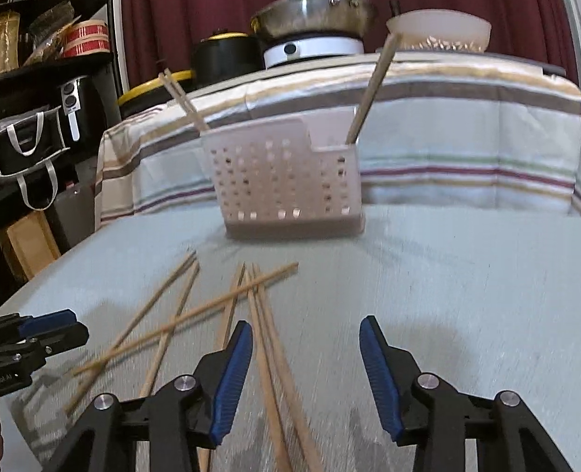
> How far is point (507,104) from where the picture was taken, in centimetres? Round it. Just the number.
32
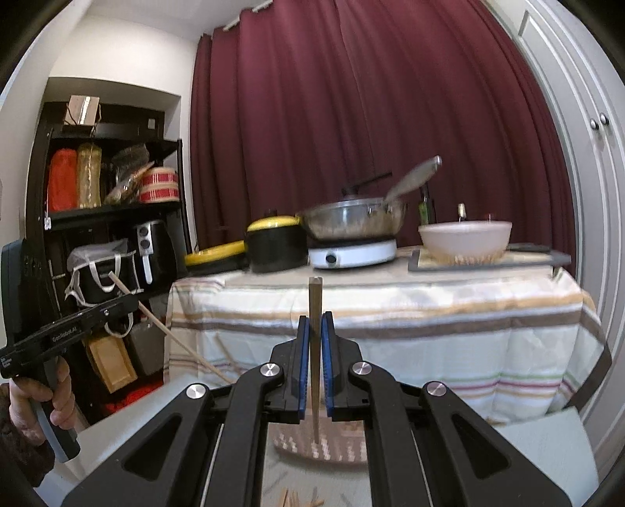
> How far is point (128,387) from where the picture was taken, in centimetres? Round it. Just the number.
69
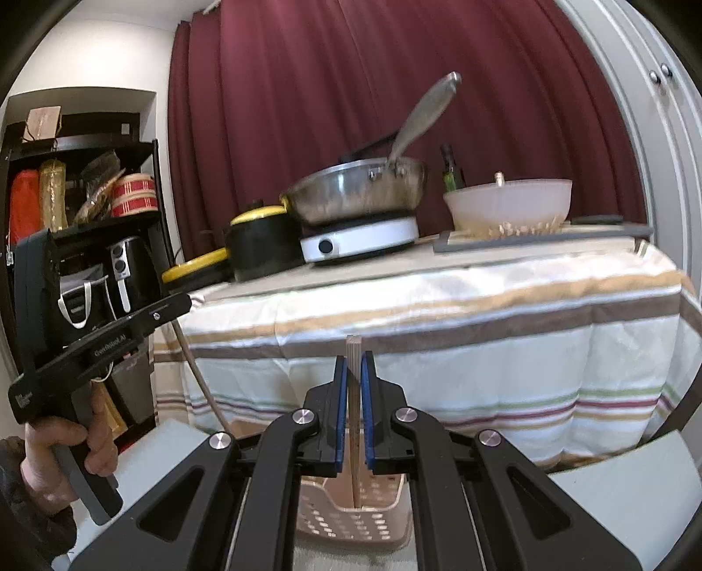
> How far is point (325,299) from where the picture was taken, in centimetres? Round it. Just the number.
41
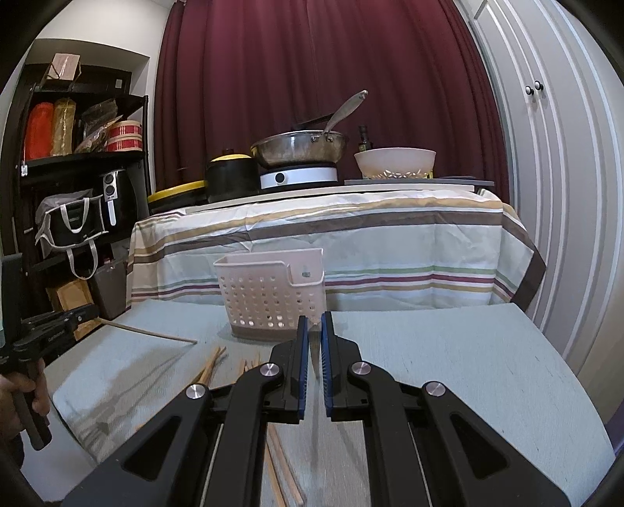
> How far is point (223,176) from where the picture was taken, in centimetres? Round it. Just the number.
75
